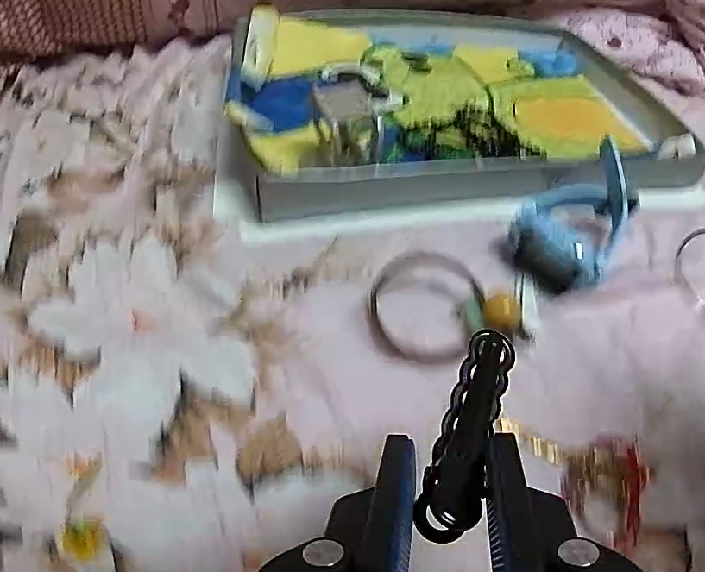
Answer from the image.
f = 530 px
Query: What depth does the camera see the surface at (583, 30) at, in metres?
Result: 0.50
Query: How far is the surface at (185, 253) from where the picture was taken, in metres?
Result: 0.26
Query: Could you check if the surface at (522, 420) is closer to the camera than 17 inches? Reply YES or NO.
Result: YES
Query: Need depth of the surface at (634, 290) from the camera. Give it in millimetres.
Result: 274
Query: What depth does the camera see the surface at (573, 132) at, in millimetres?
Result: 396
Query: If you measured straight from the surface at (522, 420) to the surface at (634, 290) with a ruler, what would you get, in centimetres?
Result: 12
